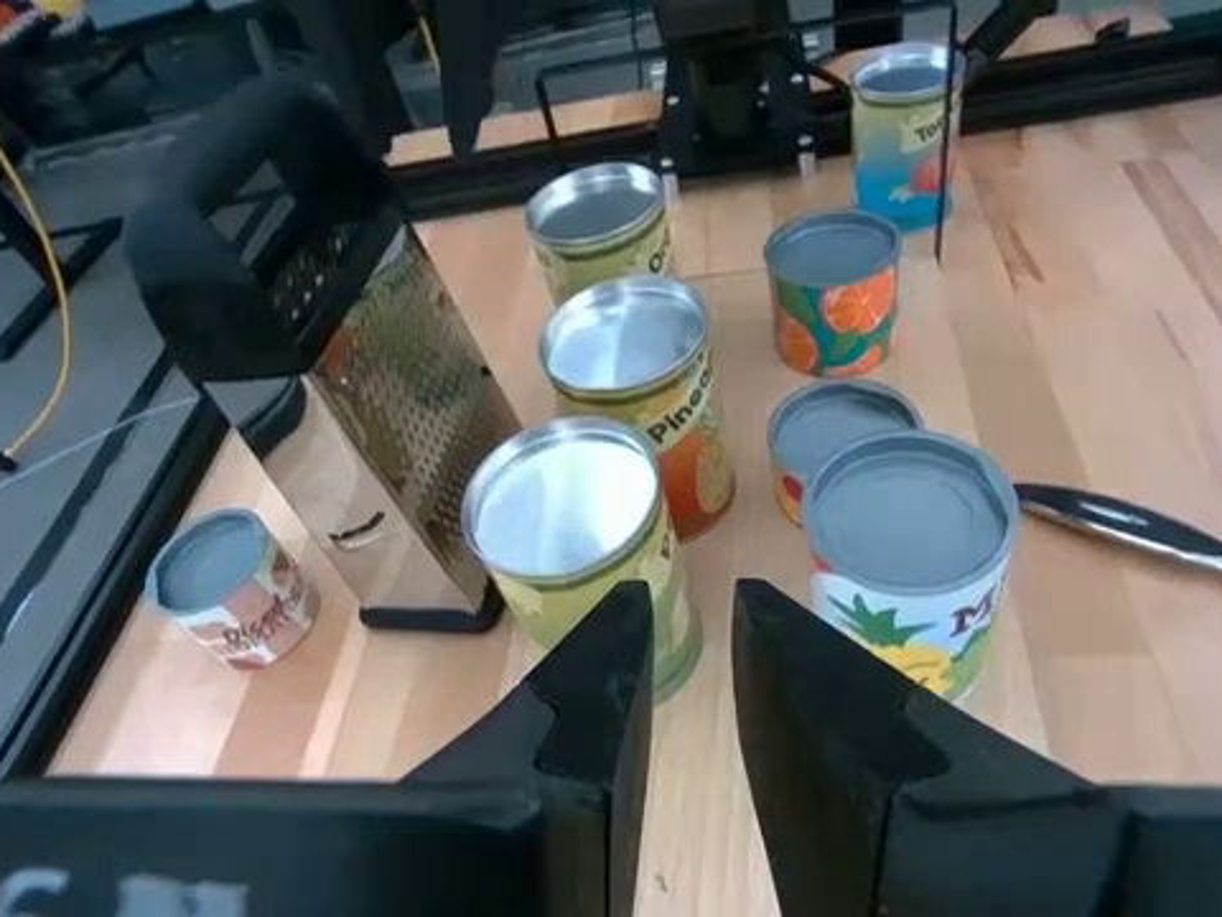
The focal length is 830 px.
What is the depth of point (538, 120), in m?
0.777
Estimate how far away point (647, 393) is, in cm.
30.5
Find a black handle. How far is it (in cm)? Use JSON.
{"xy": [212, 306], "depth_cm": 28.5}
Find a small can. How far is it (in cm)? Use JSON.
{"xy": [227, 587], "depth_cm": 40.9}
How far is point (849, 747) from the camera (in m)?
0.066
